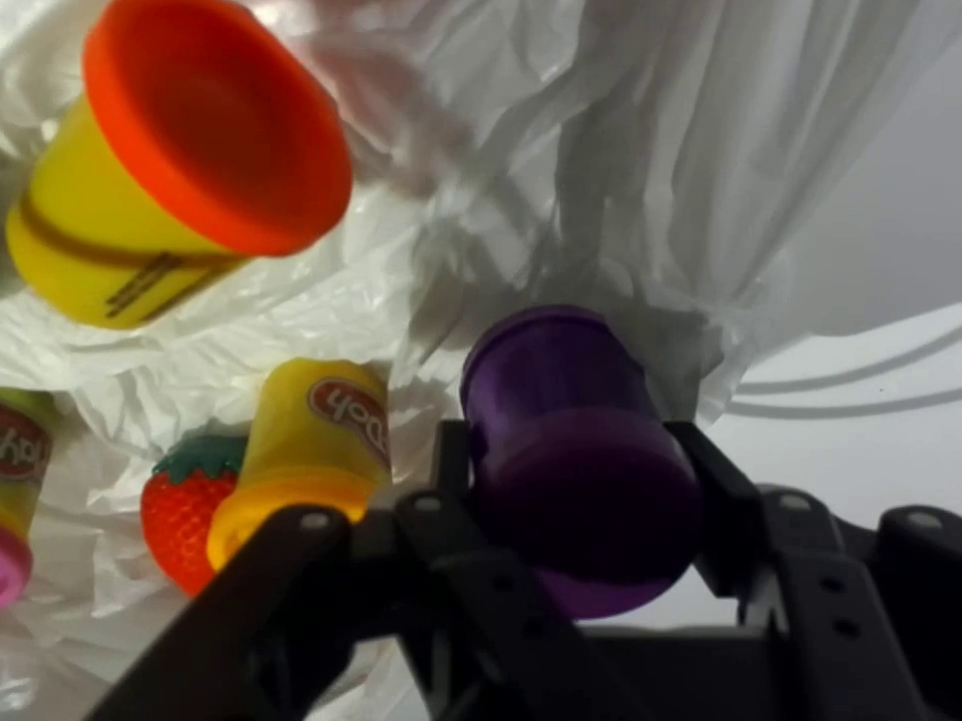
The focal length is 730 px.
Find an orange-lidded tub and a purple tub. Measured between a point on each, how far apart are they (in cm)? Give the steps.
Orange-lidded tub: pixel (180, 170), depth ≈ 11.3 cm
Purple tub: pixel (564, 442), depth ≈ 12.7 cm
Offset across the image ≈ 7.5 cm
Depth offset = 12.7 − 11.3 = 1.4 cm
Straight-line distance = √(offset across the image² + depth offset²) = √(7.5² + 1.4²) = 7.6 cm
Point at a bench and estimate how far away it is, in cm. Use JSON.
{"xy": [922, 462], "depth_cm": 26.5}
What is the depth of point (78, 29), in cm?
13.5
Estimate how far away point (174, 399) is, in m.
0.207
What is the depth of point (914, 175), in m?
0.177
